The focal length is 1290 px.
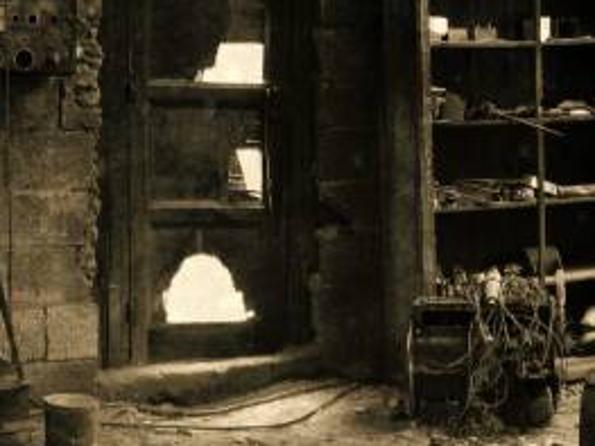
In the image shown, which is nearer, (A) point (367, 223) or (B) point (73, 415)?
(B) point (73, 415)

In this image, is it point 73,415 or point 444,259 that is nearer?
point 73,415

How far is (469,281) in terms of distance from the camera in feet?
16.4

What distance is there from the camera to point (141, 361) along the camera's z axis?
5.08 m

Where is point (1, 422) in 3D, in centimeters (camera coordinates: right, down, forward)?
(-83, 56, 365)

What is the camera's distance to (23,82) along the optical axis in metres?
4.67

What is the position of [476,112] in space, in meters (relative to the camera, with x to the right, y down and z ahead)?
(0.71, -0.44, 5.14)

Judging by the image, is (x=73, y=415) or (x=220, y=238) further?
(x=220, y=238)

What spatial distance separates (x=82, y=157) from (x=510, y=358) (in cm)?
173

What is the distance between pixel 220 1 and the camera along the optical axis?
508 centimetres

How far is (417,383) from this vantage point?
4719mm

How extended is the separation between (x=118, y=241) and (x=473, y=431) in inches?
59.7

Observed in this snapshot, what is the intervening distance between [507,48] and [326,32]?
75cm

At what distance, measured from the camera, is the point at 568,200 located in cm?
521

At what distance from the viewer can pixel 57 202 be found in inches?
188

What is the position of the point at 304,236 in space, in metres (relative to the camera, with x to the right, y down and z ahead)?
(0.03, 0.05, 5.26)

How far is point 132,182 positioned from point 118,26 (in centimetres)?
60

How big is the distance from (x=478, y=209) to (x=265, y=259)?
2.88ft

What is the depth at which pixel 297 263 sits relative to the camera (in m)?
5.26

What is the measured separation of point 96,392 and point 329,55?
63.3 inches

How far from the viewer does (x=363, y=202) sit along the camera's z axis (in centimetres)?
525
